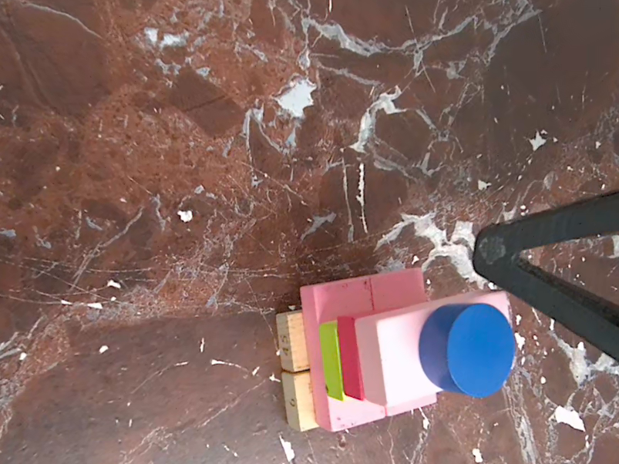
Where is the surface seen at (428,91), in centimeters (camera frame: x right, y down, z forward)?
(6.2, -6.8, 29.9)

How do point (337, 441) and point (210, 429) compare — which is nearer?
point (210, 429)

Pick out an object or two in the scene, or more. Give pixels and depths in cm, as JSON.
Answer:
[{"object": "pink bars", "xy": [365, 294], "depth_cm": 23.3}]

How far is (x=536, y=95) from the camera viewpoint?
0.336m

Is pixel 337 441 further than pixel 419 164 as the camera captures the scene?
No

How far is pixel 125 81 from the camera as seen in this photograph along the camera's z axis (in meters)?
0.225

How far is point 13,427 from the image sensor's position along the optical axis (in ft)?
0.616

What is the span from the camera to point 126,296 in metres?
0.214

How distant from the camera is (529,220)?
0.197 meters

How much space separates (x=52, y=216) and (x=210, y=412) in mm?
103

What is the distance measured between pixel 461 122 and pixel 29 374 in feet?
0.819

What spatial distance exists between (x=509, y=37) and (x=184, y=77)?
197 millimetres

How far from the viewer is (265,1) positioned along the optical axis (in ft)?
0.855

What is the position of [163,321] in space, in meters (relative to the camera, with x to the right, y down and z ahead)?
(-0.065, 0.037, 0.220)

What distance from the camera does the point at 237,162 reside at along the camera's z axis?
0.802 ft

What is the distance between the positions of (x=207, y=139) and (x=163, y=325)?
0.081 meters

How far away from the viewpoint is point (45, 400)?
0.194 m
